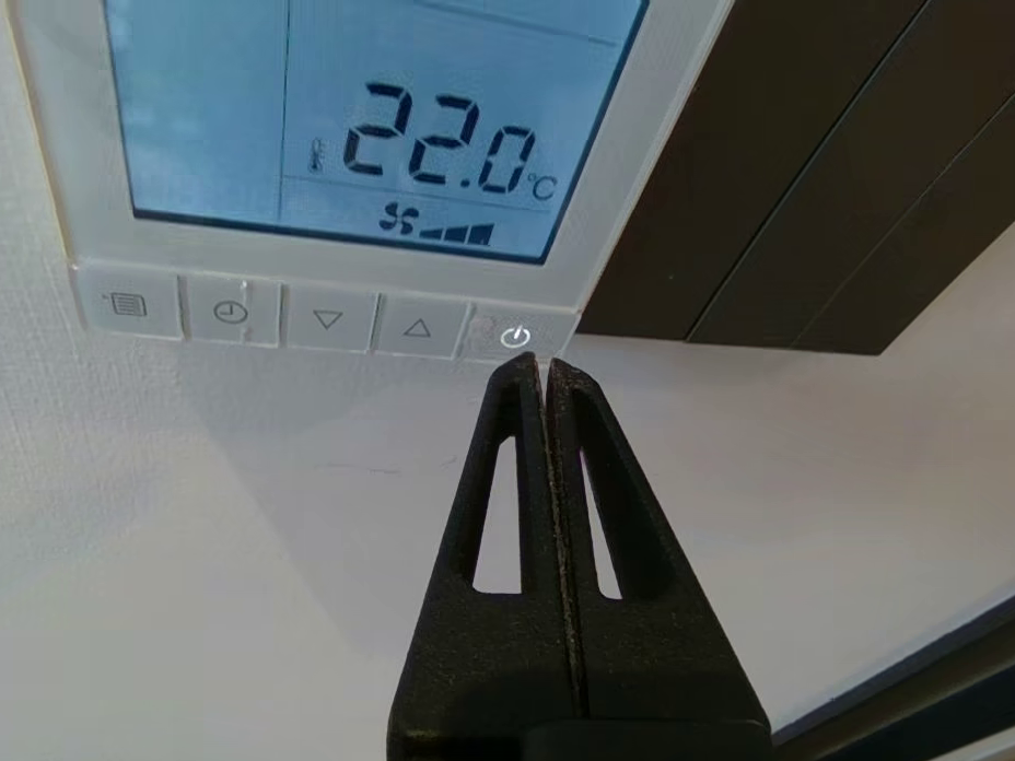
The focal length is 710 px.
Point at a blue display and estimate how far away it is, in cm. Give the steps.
Position in the image: (364, 121)
Edges: (123, 131), (594, 131)
Size in pixels = 594 − 123 = 471 px
True size ≈ 6.4 cm
Depth = focal length × true size / size in pixels = 710 × 6.4 / 471 = 9.6 cm
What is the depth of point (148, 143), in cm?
9.5
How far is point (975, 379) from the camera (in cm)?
20.2
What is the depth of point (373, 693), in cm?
32.3
